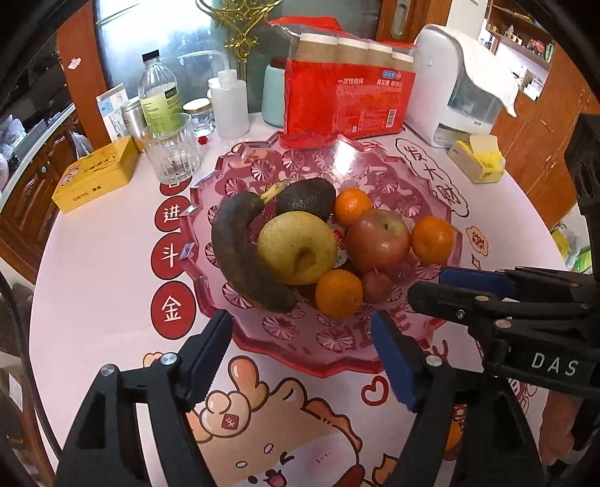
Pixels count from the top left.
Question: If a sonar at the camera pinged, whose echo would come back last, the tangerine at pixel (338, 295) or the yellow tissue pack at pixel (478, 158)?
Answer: the yellow tissue pack

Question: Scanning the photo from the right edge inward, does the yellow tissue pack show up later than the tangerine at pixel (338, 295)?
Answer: no

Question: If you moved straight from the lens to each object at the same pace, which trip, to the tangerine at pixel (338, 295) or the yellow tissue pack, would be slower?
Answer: the yellow tissue pack

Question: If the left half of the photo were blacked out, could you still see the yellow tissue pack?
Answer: yes

